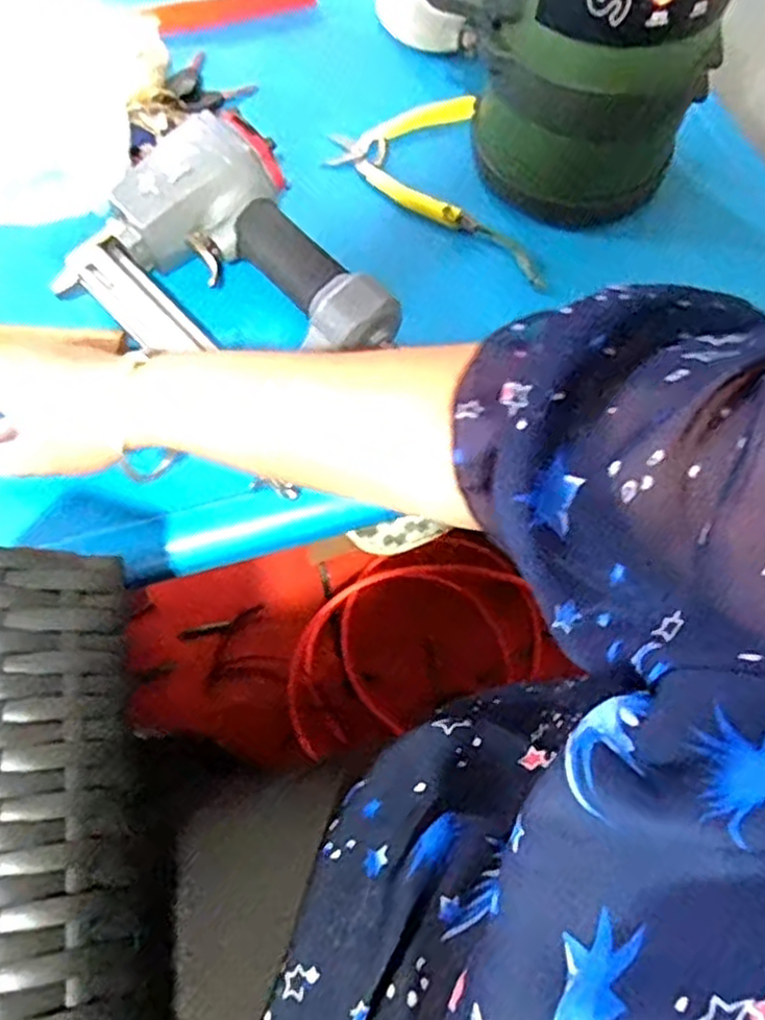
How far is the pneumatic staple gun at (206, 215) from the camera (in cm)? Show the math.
Opposite edges: (52, 292), (389, 292)
Actual size: about 21.6 cm
Size in the image = 389 - 52 = 337 px
Focal length: about 740 px
Distance from the camera = focal length * actual size / size in the image = 740 * 21.6 / 337 = 47.4 cm
